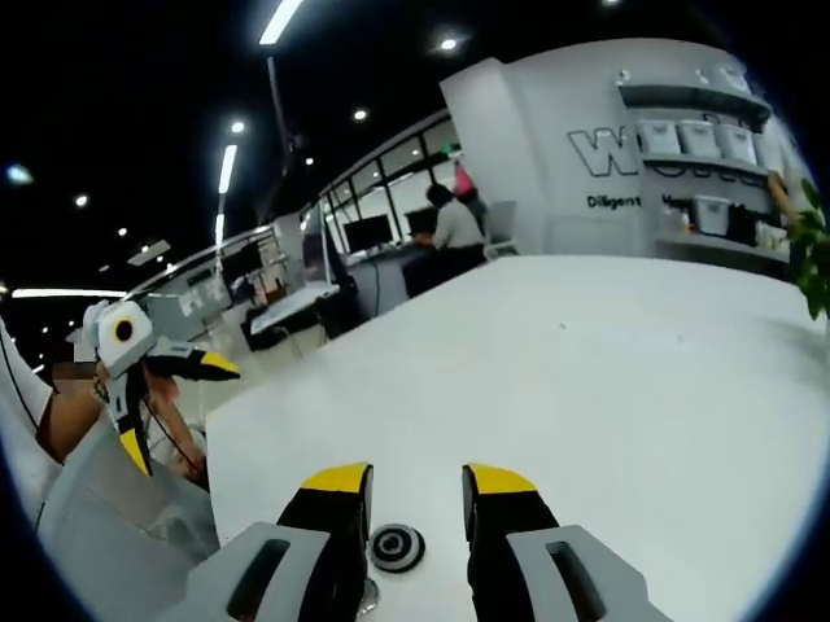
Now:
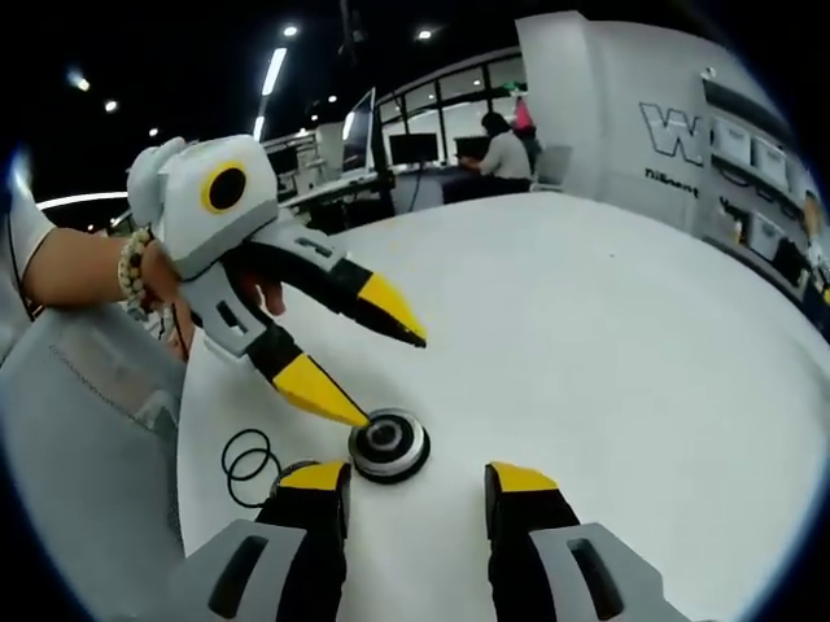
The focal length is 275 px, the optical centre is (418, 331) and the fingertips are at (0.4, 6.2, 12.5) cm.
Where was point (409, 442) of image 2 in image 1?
[409, 545]
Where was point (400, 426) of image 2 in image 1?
[401, 536]
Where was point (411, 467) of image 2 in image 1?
[414, 560]
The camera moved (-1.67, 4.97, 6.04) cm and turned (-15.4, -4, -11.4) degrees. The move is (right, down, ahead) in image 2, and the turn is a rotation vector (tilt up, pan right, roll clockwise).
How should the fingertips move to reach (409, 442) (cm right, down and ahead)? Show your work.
Same point in image 1: (409, 545)
Lens distortion: too large to triangulate
Estimated depth ≈ 13.3 cm
Right of the camera ≈ -0.5 cm
Down from the camera ≈ 5.7 cm
Offset = (right, down, depth) - fingertips = (-0.5, 5.7, 13.3) - (0.4, 6.2, 12.5) = (-0.9, -0.5, 0.8) cm
Between the fingers? maybe
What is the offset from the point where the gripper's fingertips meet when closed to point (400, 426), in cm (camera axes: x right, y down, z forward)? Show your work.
Same point in image 1: (401, 536)
Lens distortion: too large to triangulate
Estimated depth ≈ 14.1 cm
Right of the camera ≈ -1.0 cm
Down from the camera ≈ 5.1 cm
Offset = (right, down, depth) - fingertips = (-1.0, 5.1, 14.1) - (0.4, 6.2, 12.5) = (-1.4, -1.1, 1.6) cm
Between the fingers? no
